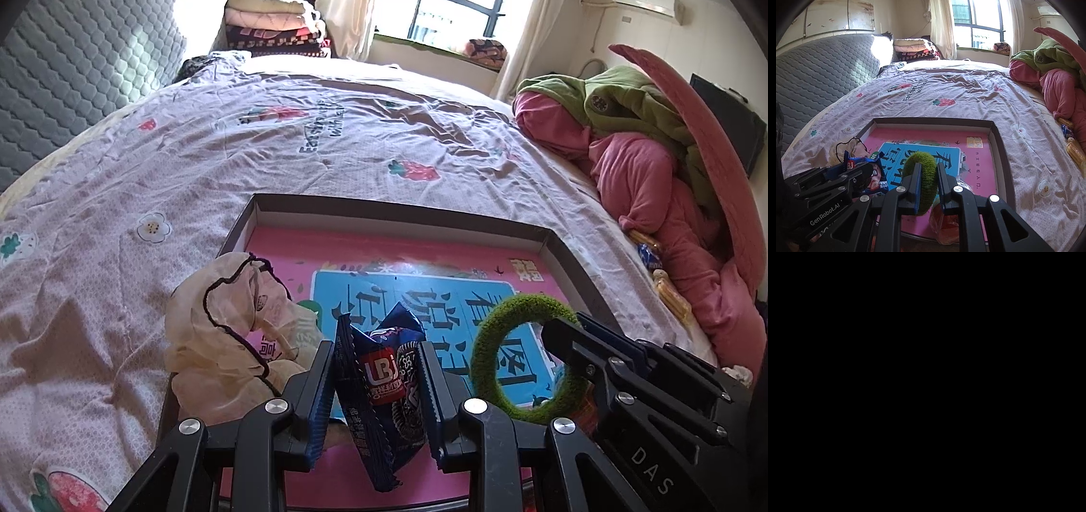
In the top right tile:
(1) Estimate the camera's range to the spot at pixel column 902, row 147.
Solution: 23.7 cm.
(2) The orange translucent bag @ column 946, row 223 is how far from the camera?
Solution: 8.0 cm.
(3) am i right that the spot at pixel column 900, row 200 is further from camera than the spot at pixel column 992, row 62
True or false?
Solution: False.
